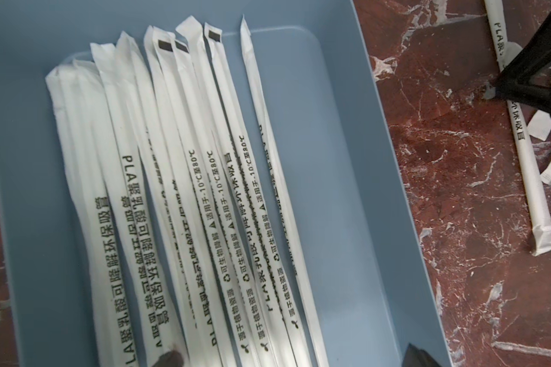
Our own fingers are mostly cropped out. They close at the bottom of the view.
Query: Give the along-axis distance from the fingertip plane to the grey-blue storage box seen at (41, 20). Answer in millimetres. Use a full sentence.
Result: Along where the gripper points, the separation between its tips and the grey-blue storage box seen at (41, 20) is 109 mm.
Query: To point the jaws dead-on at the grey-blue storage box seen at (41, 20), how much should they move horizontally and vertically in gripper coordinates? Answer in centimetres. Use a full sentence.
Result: The in-plane displacement from the gripper axis to the grey-blue storage box seen at (41, 20) amounts to 13.0 cm left and 9.7 cm up.
